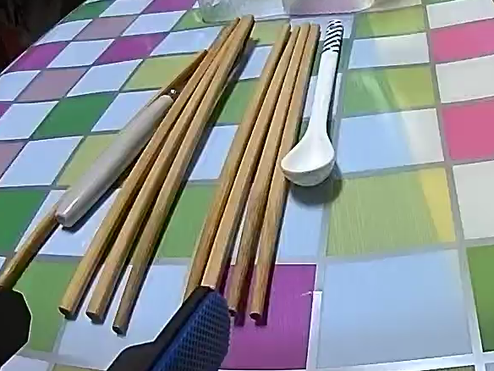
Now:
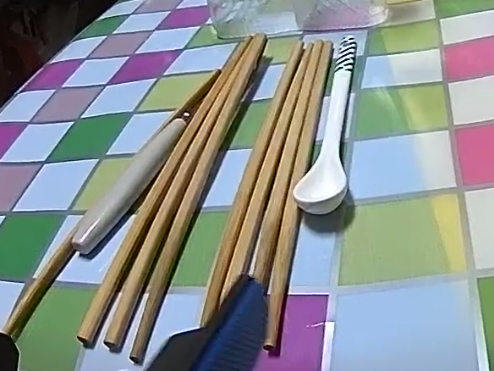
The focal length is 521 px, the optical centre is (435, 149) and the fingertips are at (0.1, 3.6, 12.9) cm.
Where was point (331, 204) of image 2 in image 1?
[319, 176]
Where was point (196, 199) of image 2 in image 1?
[182, 173]
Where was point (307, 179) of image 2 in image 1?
[294, 153]
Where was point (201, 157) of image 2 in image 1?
[187, 134]
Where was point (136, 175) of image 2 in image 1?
[121, 151]
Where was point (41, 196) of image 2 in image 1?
[24, 172]
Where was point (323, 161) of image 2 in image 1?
[310, 136]
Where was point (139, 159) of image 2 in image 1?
[123, 136]
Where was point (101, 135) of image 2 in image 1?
[85, 113]
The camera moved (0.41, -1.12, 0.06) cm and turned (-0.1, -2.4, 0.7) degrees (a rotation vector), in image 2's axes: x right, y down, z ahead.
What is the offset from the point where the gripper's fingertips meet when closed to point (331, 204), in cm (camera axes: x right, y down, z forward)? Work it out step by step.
Match in image 1: (319, 176)
Lens distortion: small
Corrected for the turn = (319, 176) rotated by (0.1, 2.4, -0.7) degrees = (342, 176)
Shift in y = 176 - 204 = -28 px
Pixels from centre = 176 - 149 = 27 px
Depth = (focal length * move down - pixels from centre * move ahead) / shift = (521 * (-1.12) - 27 * 0.06) / (-28) = (-583.52 - 1.62) / (-28) = -585.14 / (-28) = 20.9 cm
Right of the camera: about -4.3 cm
Down from the camera: about 2.3 cm
From the fingertips = (right, down, depth) - fingertips = (-4.3, 2.3, 20.9) - (0.1, 3.6, 12.9) = (-4.4, -1.3, 8.0) cm
Is that point where the fingertips would close? no
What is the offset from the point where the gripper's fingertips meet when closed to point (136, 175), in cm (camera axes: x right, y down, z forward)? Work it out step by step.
Match in image 1: (121, 151)
Lens distortion: too large to triangulate
Depth: about 22.7 cm
Right of the camera: about -14.8 cm
Down from the camera: about 1.3 cm
From the fingertips = (right, down, depth) - fingertips = (-14.8, 1.3, 22.7) - (0.1, 3.6, 12.9) = (-14.9, -2.3, 9.8) cm
Is that point where the fingertips would close? no
